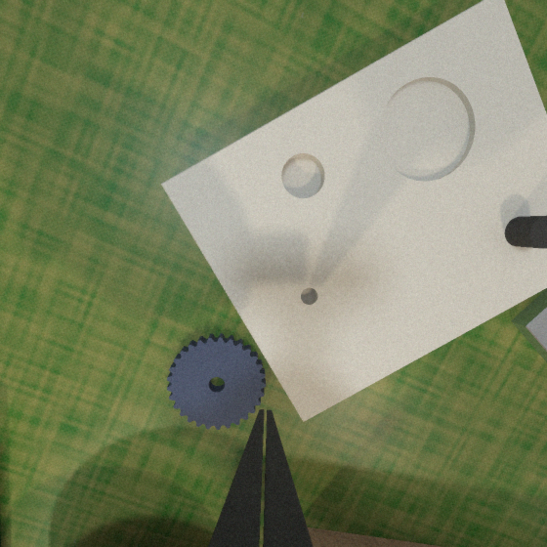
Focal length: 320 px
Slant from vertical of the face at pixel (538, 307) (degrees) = 1
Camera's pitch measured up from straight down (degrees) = 9
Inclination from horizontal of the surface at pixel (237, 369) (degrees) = 0
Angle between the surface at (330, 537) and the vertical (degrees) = 0
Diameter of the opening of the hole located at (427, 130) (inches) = 2
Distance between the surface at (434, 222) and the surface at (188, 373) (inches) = 6
